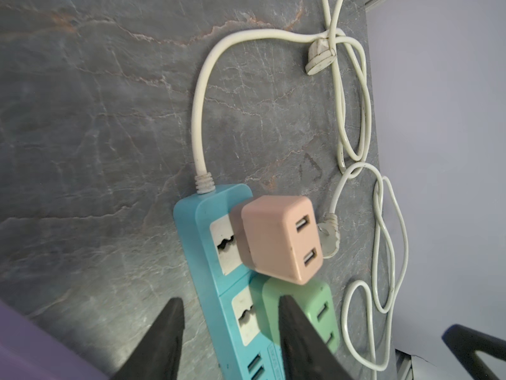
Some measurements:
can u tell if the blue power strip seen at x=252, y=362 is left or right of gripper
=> Right, as far as I can tell.
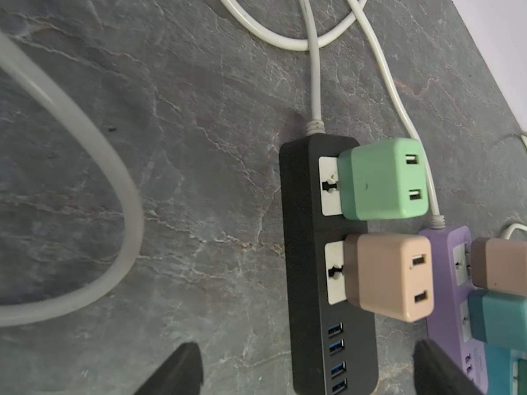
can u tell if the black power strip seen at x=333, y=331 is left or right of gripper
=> Right, as far as I can tell.
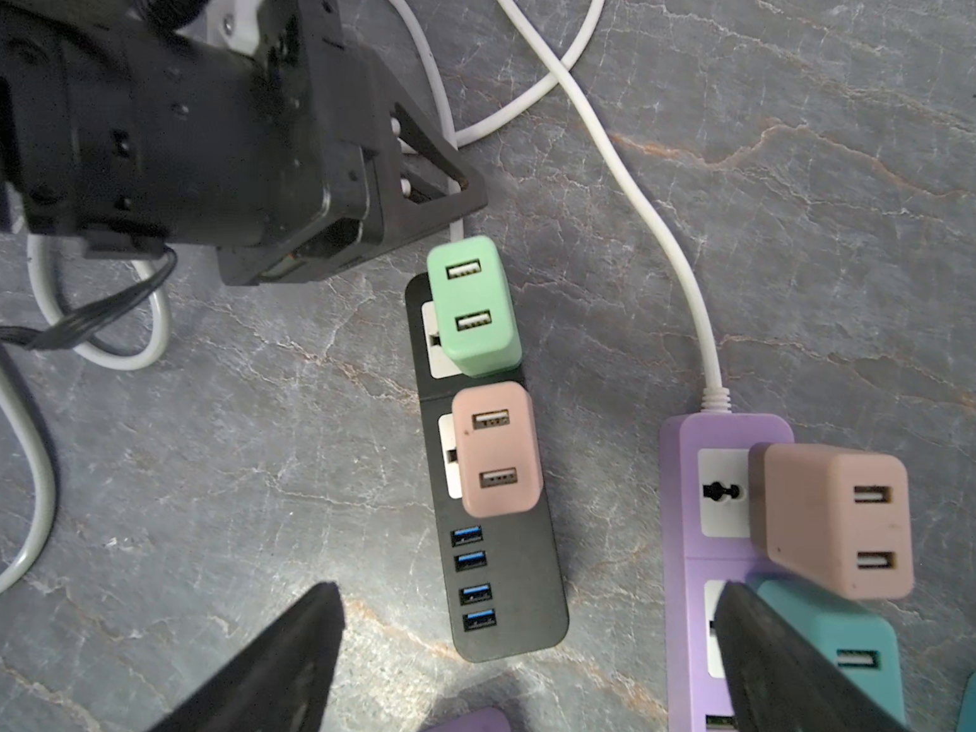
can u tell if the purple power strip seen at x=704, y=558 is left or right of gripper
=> Right, as far as I can tell.
